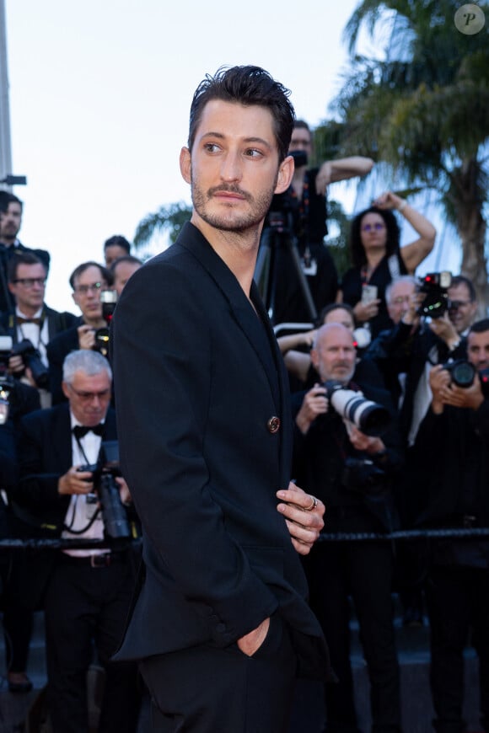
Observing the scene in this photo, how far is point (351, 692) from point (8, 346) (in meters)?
2.18

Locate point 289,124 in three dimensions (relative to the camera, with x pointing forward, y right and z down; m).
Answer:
(2.03, 0.09, -0.48)

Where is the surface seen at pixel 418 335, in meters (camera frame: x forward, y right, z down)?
(5.25, 0.89, -0.16)

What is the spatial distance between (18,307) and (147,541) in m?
4.01

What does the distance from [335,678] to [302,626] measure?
0.20 m

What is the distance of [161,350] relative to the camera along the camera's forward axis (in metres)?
1.75

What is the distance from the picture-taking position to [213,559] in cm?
169

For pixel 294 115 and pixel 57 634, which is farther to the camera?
pixel 57 634

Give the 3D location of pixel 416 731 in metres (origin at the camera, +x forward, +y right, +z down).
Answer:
(4.81, 0.80, 1.71)

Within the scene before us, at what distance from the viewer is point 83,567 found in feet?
14.3

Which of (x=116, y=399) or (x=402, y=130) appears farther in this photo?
(x=402, y=130)

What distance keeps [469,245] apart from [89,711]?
13.1 m

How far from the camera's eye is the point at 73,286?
18.8 ft

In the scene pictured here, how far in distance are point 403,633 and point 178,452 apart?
12.6 ft

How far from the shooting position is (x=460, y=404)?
4.60 metres

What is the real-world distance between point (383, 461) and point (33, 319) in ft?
7.28

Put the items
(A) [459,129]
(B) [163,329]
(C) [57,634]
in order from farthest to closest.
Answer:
(A) [459,129] → (C) [57,634] → (B) [163,329]

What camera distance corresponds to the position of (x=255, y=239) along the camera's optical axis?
2.02m

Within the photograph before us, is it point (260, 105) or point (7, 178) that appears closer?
point (260, 105)

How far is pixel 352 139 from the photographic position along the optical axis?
15852 millimetres

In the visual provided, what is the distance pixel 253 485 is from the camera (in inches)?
73.2

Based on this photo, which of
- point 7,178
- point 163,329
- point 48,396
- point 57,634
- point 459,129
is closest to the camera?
point 163,329

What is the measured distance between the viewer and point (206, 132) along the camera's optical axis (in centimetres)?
195
